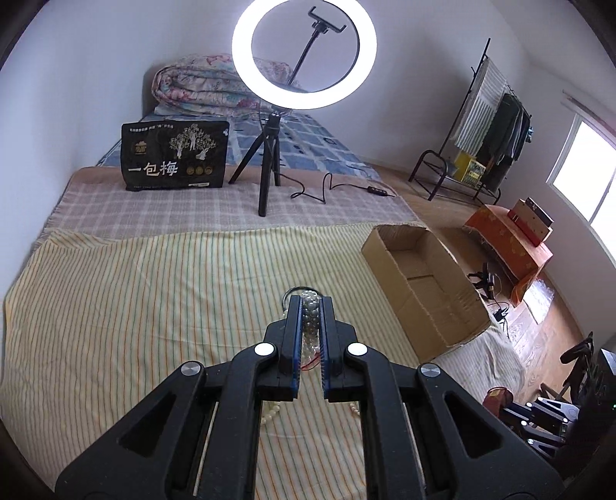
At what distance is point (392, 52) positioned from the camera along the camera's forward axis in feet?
4.277

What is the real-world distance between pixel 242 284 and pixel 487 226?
5.867ft

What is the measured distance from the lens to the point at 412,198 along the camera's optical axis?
67.20 inches

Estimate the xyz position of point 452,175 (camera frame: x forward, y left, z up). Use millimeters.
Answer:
(1866, -1336, 626)

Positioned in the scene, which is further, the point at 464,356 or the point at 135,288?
the point at 464,356

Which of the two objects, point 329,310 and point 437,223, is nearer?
point 329,310

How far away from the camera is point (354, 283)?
387 millimetres

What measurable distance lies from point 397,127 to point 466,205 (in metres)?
1.182

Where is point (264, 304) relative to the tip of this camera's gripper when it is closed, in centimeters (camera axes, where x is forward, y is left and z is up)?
(17.8, 5.9, -4.8)

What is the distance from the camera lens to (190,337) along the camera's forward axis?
0.240m

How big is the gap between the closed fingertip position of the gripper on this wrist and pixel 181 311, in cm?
21.3

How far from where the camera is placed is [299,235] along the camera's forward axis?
435mm

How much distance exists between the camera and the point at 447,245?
1319mm

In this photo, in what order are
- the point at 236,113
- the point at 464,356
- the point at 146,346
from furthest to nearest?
the point at 236,113, the point at 464,356, the point at 146,346

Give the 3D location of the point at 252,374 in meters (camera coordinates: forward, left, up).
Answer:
(0.064, 0.017, -0.041)

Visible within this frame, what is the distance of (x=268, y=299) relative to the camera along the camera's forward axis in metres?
0.317

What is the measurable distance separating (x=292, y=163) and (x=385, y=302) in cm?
53.0

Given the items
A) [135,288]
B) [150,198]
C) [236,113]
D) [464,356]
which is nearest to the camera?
[135,288]

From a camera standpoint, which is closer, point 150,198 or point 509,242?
point 150,198

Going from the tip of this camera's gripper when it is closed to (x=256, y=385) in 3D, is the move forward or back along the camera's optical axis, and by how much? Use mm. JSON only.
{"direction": "back", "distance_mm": 68}

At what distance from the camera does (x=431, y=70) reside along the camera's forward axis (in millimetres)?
1457

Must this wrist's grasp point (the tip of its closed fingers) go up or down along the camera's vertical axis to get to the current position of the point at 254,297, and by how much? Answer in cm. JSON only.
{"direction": "down", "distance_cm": 3.9}

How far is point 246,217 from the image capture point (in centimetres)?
43.7

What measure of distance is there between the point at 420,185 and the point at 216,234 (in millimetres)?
2112

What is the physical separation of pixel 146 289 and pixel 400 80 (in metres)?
2.098

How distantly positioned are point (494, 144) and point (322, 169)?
206.4 cm

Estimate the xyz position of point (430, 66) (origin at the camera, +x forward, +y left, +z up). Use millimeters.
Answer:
(1421, -1045, 1525)
